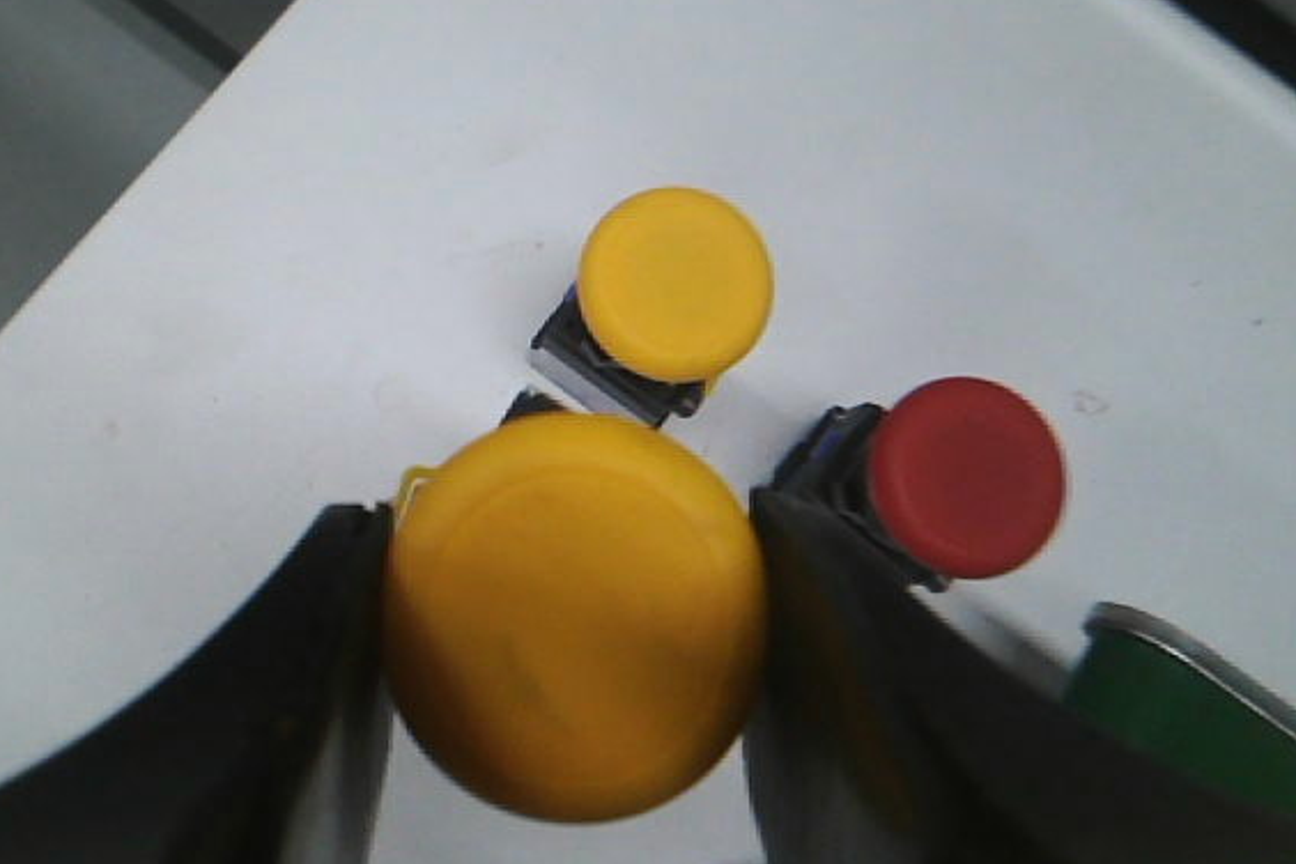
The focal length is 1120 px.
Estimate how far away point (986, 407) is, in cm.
21.7
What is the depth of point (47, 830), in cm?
6.4
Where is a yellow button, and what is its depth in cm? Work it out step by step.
Location: (575, 596)
Edges: (574, 414), (574, 819)
Size in pixels = 819 − 414 = 405 px
Physical size ≈ 3.8 cm
Depth = focal length × physical size / size in pixels = 1120 × 3.8 / 405 = 10.5 cm
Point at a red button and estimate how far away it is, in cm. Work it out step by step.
Location: (963, 453)
Edges: (897, 405), (1040, 548)
Size in pixels = √((1040 − 897)² + (548 − 405)²) = 202 px
Physical size ≈ 3.7 cm
Depth = focal length × physical size / size in pixels = 1120 × 3.7 / 202 = 20.5 cm
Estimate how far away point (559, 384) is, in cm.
28.2
